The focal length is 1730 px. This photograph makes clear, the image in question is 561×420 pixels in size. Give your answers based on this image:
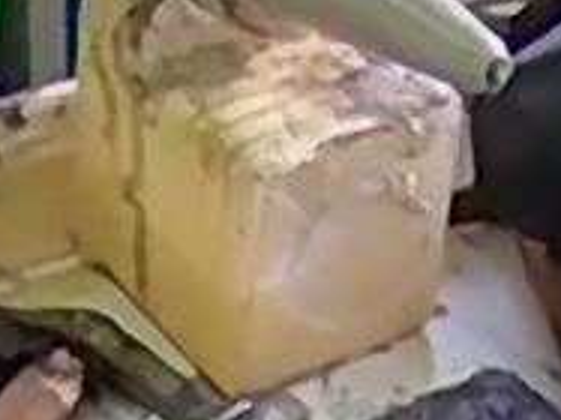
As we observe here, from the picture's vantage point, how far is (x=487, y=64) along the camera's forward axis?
54.5 centimetres

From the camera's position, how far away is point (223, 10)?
2.066 feet

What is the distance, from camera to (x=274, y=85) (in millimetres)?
653

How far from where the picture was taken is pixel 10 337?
0.684 meters

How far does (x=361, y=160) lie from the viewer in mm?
635

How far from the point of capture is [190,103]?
2.099ft

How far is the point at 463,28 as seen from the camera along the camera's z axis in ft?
1.822

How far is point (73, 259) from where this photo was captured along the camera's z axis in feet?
2.481

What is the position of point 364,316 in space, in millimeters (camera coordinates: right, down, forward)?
(33, 42, 689)

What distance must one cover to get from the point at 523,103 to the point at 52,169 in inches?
7.89

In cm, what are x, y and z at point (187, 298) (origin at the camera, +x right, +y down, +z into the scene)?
(-3.6, 3.5, 68.0)

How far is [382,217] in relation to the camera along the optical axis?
65.8cm

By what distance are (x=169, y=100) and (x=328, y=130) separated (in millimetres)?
62

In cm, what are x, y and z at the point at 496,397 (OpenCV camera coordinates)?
(8.0, 7.0, 64.9)
